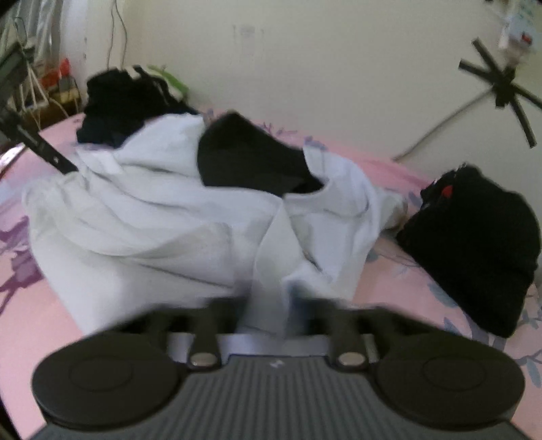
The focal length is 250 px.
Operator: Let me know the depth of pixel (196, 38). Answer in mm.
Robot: 453
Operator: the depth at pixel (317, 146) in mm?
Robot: 460
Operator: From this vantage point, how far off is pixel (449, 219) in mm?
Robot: 225
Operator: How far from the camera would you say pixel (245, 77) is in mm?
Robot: 456
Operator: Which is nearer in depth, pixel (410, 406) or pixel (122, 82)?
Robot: pixel (410, 406)
